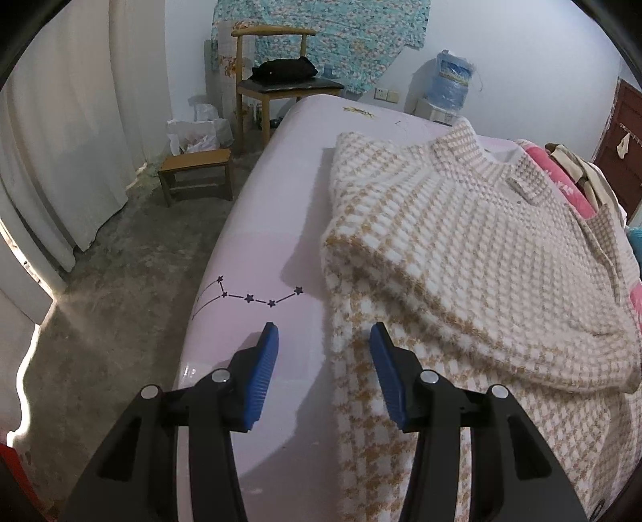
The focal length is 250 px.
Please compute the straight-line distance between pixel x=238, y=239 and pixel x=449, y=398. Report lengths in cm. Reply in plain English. Straight line: 15.7cm.
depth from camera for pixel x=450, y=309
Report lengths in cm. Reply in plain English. Somewhere near 11.8cm.
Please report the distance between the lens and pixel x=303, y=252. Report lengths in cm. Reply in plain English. Depth: 16.3cm.
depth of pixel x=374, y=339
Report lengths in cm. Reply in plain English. 10.8cm from the camera.
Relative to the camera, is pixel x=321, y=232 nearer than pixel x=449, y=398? nope
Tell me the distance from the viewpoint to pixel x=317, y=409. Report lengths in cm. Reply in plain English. Depth: 10.5cm.
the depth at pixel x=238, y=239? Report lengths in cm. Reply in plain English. Roughly 16.9cm from the viewpoint.
